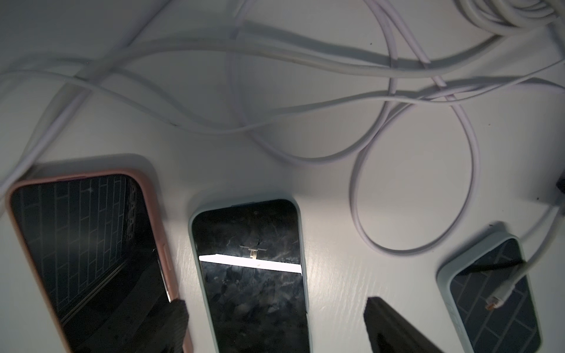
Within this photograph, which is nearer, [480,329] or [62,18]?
[62,18]

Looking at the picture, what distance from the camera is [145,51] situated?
110mm

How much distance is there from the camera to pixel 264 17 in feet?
0.38

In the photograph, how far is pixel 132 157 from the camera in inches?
4.71

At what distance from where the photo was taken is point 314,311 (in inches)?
6.31

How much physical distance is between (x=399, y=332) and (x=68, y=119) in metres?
0.19

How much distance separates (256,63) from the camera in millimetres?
119

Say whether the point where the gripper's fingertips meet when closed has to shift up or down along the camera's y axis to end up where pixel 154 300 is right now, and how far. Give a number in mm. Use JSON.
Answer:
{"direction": "down", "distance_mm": 23}

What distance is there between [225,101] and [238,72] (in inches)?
0.69

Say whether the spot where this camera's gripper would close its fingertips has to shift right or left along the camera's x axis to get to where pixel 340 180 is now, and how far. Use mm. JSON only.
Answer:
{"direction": "right", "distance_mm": 44}

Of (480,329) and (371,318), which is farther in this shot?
(480,329)

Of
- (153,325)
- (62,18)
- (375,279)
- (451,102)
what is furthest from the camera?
(375,279)

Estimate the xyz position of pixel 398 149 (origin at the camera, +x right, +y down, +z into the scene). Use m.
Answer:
(0.087, -0.023, 0.143)

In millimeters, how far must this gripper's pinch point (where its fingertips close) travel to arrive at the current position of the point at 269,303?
61

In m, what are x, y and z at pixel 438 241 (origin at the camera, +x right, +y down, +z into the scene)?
(0.132, 0.045, 0.162)

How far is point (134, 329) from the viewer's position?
13.4cm

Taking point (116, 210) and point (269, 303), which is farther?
point (269, 303)

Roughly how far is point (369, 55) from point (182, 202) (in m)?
0.15

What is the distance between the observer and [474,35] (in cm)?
13.4

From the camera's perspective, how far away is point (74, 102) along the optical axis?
11.0 centimetres

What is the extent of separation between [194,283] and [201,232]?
39mm

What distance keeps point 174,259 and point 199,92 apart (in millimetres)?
103

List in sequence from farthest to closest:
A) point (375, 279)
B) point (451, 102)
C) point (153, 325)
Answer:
point (375, 279)
point (451, 102)
point (153, 325)

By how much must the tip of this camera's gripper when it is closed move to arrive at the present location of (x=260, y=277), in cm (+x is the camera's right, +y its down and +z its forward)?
(-1.3, 1.3, 4.6)

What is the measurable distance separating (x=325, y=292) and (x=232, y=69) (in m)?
0.16

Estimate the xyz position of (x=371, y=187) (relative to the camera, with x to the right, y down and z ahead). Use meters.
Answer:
(0.069, 0.003, 0.146)

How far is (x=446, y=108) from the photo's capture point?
0.14 meters
